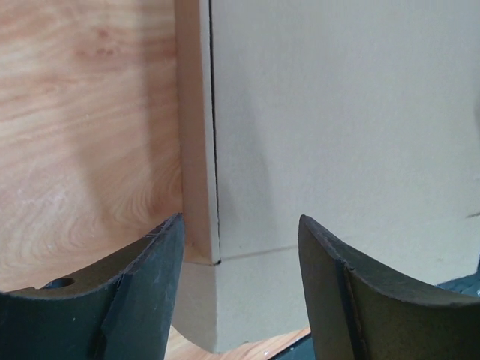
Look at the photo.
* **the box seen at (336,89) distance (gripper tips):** 112 mm
